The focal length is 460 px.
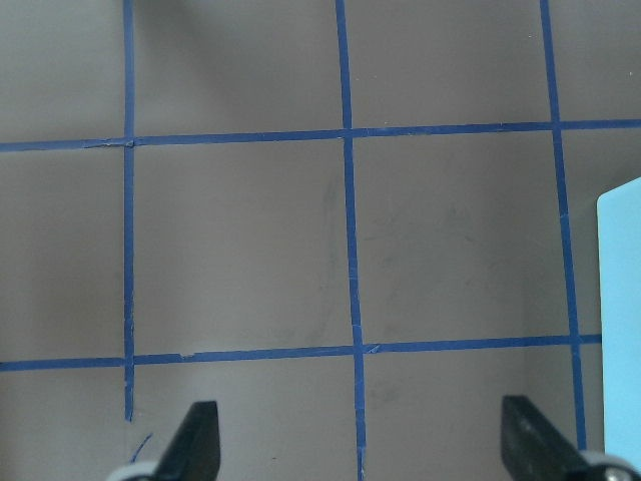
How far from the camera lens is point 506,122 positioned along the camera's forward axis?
0.53m

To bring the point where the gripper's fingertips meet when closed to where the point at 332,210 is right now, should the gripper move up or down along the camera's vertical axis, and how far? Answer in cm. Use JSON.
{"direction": "up", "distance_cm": 9.0}

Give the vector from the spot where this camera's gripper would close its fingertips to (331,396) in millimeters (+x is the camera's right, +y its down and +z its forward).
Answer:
(-6, 112, 341)

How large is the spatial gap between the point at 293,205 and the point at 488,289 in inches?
9.22

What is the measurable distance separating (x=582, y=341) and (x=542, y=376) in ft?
0.20

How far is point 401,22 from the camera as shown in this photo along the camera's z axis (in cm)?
53.4

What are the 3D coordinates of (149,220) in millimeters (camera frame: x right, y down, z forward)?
(-195, -18, 512)

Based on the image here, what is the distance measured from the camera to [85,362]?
0.50 m

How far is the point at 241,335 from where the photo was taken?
50.4 centimetres

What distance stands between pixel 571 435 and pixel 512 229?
0.761 ft

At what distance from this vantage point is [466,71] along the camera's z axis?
0.53 metres

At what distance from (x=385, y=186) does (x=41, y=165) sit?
384 mm

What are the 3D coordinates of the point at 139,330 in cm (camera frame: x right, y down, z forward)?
(-20.3, 10.1, 50.2)

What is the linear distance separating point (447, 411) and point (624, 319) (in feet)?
0.67

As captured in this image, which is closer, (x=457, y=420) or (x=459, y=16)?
(x=457, y=420)

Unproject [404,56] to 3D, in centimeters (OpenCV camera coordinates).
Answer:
(8.9, -20.7, 53.1)

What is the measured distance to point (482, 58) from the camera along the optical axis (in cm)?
53.2

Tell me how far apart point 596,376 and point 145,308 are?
1.639 ft

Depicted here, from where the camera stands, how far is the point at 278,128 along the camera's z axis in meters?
0.52

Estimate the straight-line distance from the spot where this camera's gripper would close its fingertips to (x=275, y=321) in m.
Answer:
0.35

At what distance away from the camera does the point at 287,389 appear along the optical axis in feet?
1.64

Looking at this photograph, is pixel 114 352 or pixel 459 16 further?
pixel 459 16

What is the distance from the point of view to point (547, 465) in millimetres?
115

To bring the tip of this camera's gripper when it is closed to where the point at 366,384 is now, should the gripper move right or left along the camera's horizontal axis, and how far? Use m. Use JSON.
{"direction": "right", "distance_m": 0.032}

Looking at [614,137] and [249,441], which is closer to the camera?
[249,441]
